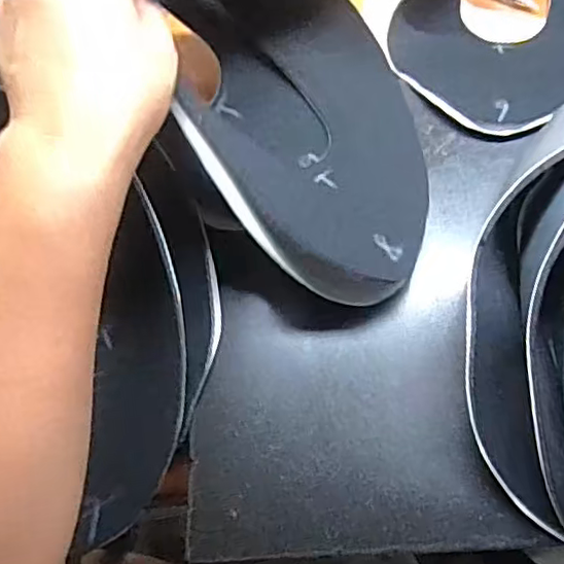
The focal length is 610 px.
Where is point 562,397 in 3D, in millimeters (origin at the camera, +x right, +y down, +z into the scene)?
(162, 67, 326)

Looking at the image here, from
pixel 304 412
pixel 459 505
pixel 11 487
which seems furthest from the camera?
pixel 304 412

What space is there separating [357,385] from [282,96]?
0.693 feet

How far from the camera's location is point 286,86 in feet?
1.48

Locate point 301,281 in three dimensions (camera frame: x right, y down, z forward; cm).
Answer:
(1.3, 0.2, 35.8)

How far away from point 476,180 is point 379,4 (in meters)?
0.18

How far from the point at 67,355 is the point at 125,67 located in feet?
0.41

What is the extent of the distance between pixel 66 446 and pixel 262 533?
12.6cm

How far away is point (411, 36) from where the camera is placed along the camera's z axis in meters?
0.49

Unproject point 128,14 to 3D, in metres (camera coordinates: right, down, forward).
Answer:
(-0.065, -0.116, 0.307)

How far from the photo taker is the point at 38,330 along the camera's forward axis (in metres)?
0.27

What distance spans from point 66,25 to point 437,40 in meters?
0.29

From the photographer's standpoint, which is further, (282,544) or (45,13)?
(282,544)

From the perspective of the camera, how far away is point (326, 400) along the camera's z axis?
0.37 meters

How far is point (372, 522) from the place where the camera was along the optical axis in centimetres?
33.7

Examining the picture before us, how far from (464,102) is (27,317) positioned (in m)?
0.31

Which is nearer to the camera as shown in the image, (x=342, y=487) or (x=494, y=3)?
(x=342, y=487)

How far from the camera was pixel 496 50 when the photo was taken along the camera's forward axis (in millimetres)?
475

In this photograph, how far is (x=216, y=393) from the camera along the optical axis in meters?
0.38

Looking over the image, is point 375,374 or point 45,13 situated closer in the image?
point 45,13

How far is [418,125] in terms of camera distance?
439 mm

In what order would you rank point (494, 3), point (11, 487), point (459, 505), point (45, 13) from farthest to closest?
point (494, 3) > point (459, 505) > point (45, 13) > point (11, 487)

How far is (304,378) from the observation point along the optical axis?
378 mm
